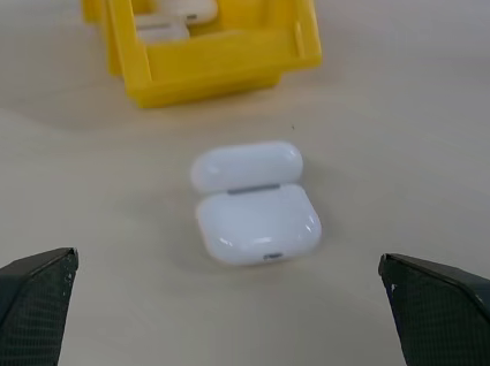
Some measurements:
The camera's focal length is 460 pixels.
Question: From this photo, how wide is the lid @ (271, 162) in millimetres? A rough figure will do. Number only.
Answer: 20

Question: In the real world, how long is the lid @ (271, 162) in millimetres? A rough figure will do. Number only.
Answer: 49

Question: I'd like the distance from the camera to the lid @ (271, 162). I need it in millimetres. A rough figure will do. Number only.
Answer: 201

